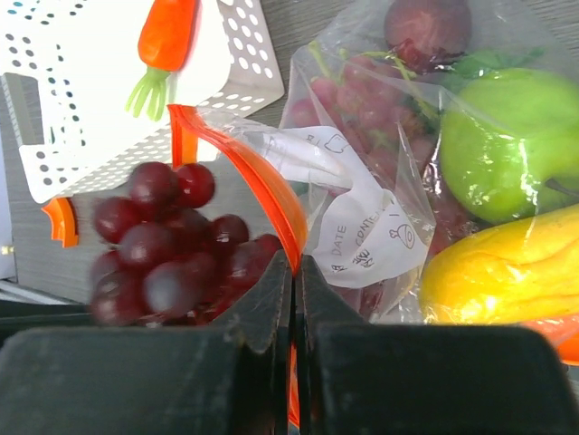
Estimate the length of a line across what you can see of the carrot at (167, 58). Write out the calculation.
Physical size ≈ 3.9 cm
Opposite edges: (139, 53), (184, 62)
Size in pixels = √((184 − 139)² + (62 − 53)²) = 46 px
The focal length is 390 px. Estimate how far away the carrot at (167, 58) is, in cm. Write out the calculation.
Distance from the camera = focal length × physical size ÷ size in pixels = 390 × 3.9 ÷ 46 = 33.1 cm
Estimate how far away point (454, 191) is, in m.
0.19
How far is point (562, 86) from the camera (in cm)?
17.1
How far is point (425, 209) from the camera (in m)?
0.20
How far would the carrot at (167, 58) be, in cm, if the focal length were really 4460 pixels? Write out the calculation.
Distance from the camera = focal length × physical size ÷ size in pixels = 4460 × 3.9 ÷ 46 = 378.1 cm
